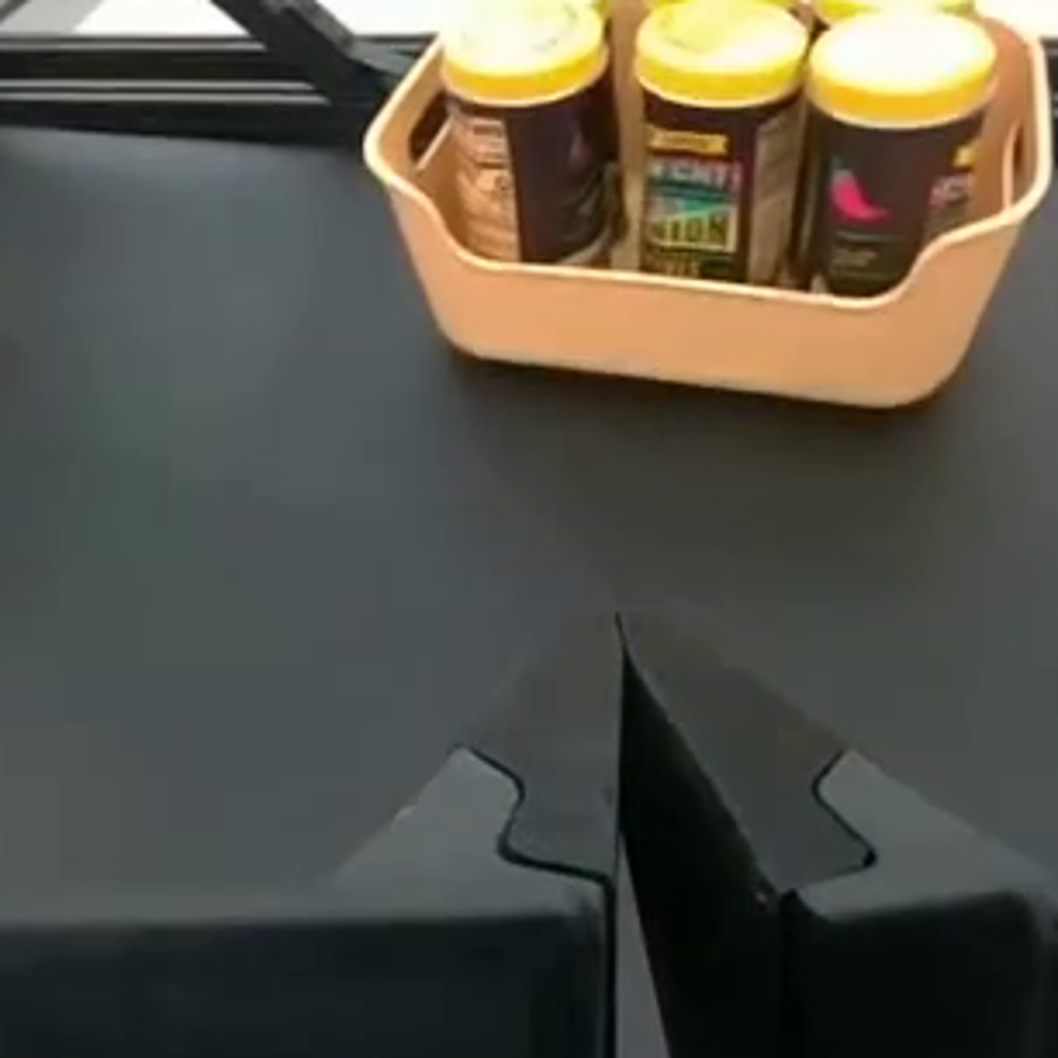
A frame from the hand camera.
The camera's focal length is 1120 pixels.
<question>If this photo were flipped left to right, which half would the yellow lid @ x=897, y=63 appear in, left or right?</question>
<answer>Left</answer>
<question>If the yellow lid swapped spots with whatever lies at the centre of the frame, would the yellow lid head left or right?</question>
<answer>Left</answer>
